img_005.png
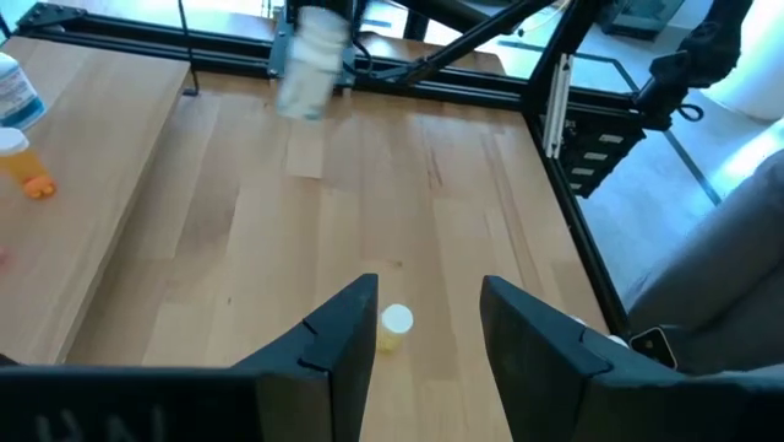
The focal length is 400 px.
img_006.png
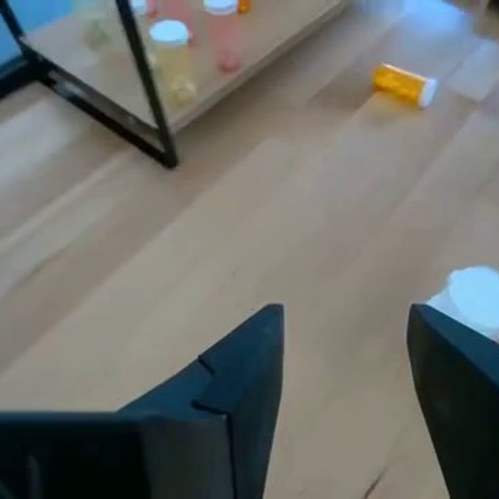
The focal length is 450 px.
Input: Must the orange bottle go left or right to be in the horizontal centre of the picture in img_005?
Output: right
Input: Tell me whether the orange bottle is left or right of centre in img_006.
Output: right
